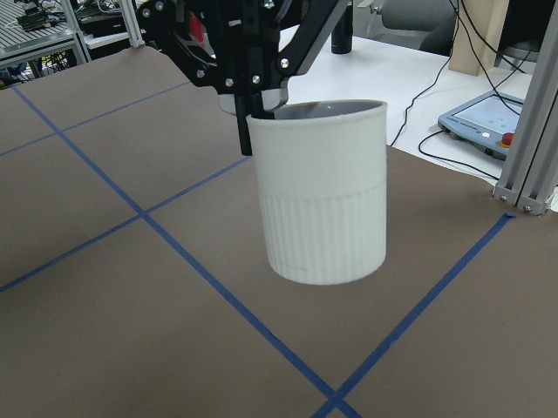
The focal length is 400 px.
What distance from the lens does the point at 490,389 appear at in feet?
1.23

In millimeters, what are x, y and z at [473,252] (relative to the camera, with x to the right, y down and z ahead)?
(244, 56, 507)

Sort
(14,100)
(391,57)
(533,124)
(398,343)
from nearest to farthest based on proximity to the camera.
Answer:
(398,343), (533,124), (14,100), (391,57)

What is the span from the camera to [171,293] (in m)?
0.50

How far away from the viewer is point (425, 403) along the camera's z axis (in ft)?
1.22

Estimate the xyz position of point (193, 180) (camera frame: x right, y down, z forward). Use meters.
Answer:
(-0.148, -0.046, 0.688)

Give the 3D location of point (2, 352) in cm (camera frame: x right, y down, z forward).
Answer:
(-31.5, 16.4, 45.5)

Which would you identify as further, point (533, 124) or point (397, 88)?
point (397, 88)

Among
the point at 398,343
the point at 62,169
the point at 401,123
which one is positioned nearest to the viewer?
the point at 398,343

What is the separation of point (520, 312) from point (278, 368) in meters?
0.27

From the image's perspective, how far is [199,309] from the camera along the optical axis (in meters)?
0.48

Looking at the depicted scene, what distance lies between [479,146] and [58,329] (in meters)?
0.82

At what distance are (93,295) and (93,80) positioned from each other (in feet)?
2.63

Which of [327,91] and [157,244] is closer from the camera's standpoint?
[157,244]

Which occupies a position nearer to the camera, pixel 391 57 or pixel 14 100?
pixel 14 100

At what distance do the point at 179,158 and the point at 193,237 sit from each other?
22.4cm

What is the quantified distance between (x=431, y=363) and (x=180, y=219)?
1.283 ft

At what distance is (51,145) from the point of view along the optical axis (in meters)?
0.83

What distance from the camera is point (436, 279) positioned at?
47.9cm

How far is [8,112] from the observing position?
98.7cm

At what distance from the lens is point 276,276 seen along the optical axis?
50.7 centimetres

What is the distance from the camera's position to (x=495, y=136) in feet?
2.74
